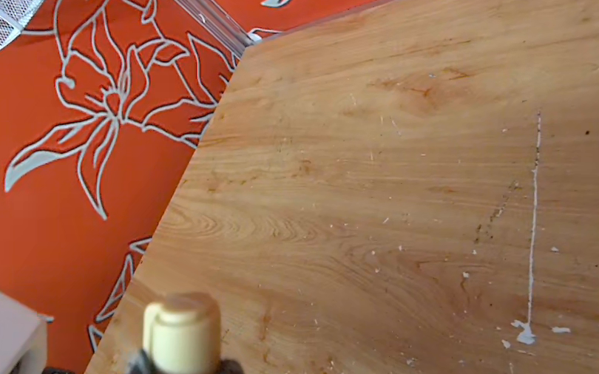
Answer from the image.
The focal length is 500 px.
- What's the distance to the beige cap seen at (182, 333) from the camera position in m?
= 0.086
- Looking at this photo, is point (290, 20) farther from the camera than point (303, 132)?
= Yes
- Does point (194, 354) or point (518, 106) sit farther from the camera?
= point (518, 106)
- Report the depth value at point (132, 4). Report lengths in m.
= 0.810
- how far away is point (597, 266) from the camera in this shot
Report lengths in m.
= 0.388
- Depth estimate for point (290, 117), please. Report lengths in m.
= 0.712
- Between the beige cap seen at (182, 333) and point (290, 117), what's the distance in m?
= 0.637
